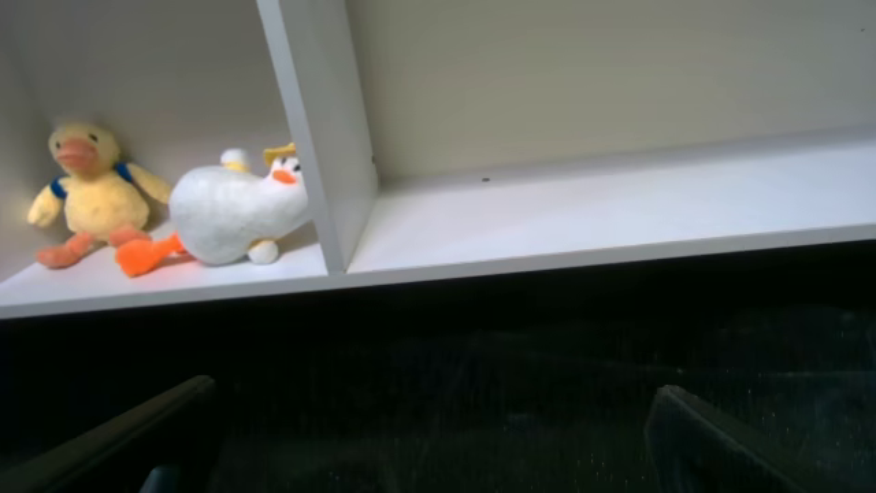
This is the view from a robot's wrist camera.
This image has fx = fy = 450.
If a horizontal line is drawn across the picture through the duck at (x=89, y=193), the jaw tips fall below it.
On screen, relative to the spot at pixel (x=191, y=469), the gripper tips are higher.
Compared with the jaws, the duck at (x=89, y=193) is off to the left.
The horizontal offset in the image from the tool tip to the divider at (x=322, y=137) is 83 mm left.
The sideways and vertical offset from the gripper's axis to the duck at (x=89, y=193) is 312 mm left and 68 mm down.
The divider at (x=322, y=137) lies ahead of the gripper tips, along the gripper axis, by 233 mm.
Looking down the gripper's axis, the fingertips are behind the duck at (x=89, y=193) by 291 mm.
